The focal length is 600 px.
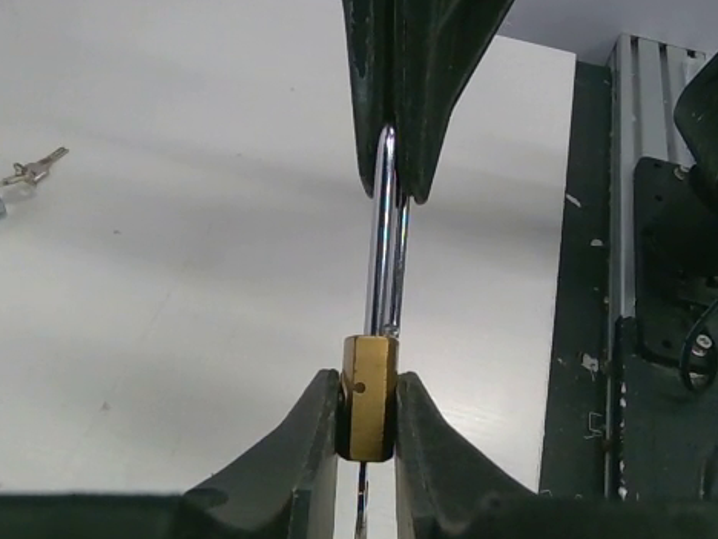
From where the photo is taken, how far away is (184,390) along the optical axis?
13.05 inches

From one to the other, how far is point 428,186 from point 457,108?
405 millimetres

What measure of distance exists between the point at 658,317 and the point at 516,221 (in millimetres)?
120

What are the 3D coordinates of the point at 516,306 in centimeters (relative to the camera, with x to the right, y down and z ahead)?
(10.4, 2.4, 38.9)

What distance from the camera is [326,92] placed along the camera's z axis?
0.522 m

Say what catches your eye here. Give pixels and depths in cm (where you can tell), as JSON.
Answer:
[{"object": "small brass padlock", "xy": [365, 398], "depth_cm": 12.2}, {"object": "key", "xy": [361, 512]}]

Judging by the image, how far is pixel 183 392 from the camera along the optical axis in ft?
1.087

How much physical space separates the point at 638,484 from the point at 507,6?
266 millimetres

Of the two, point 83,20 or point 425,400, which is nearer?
point 425,400

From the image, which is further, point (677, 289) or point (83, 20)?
point (83, 20)

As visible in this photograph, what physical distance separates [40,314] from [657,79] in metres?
0.572

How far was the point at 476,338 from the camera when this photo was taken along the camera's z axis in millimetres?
370

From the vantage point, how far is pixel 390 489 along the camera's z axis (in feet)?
0.996

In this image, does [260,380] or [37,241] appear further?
[37,241]

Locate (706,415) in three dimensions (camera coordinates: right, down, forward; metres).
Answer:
(0.208, 0.087, 0.341)

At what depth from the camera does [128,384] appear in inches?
13.06

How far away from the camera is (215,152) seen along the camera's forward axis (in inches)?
18.14

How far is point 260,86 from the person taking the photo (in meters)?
0.519
